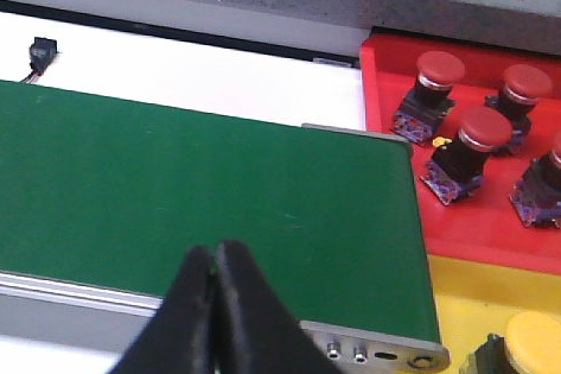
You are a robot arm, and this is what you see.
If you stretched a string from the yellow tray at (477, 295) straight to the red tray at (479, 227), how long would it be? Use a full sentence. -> The red tray at (479, 227) lies at a distance from the yellow tray at (477, 295) of about 65 millimeters.
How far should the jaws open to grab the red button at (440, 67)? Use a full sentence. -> The real-world width of the red button at (440, 67) is close to 35 millimeters.
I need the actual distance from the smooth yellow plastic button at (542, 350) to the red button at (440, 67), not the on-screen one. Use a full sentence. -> The direct distance between the smooth yellow plastic button at (542, 350) and the red button at (440, 67) works out to 232 millimeters.
